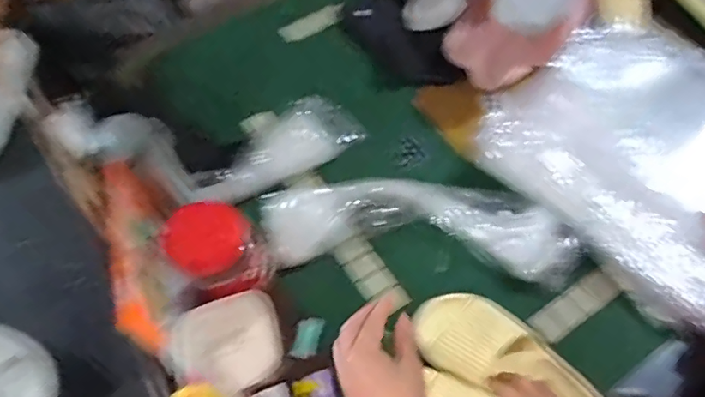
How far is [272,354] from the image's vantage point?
1.996 ft

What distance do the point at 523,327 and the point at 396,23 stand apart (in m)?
0.56

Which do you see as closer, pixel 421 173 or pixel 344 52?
pixel 421 173

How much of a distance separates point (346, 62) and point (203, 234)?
19.62 inches

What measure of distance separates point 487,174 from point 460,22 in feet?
0.83

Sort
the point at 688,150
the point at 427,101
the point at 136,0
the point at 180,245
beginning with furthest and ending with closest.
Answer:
the point at 136,0 → the point at 427,101 → the point at 688,150 → the point at 180,245

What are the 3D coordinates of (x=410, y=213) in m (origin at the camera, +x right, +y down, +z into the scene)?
(0.080, 0.021, 0.702)

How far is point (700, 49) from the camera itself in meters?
0.80

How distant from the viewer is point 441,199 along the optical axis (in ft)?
2.29

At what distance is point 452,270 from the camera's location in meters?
0.69

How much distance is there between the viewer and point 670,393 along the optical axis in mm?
565

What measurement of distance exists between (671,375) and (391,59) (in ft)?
2.20

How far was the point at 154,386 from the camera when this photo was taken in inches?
21.92

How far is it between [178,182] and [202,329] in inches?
7.01

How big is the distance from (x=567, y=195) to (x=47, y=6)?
2.851ft

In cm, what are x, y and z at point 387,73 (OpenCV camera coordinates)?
(6.7, -22.9, 96.5)

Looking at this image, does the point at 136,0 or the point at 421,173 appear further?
the point at 136,0

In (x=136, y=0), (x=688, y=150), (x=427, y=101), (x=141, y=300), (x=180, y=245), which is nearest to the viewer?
(x=141, y=300)

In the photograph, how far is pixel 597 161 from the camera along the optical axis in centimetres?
65.6

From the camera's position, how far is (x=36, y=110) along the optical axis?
785mm

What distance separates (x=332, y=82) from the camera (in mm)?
1021

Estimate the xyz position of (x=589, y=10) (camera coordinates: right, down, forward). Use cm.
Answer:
(36.8, -29.1, 77.7)
